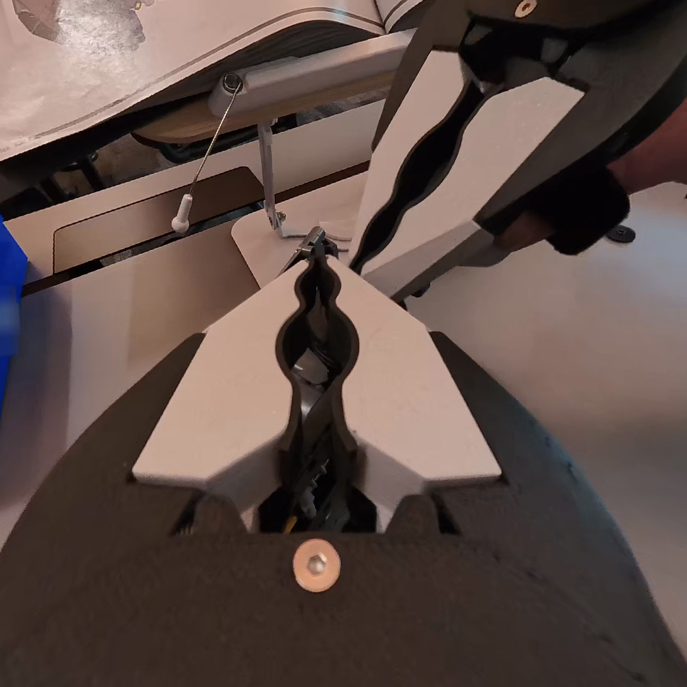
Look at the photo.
> Is it more than 4 in from the camera to the spot at pixel (69, 141)? (yes/no)
yes
> whether the spot at pixel (114, 292) is farther from the viewer than the spot at pixel (413, 54)
(yes/no)
yes
> What's the distance to the spot at pixel (193, 660) from the camera position?
1.8 in
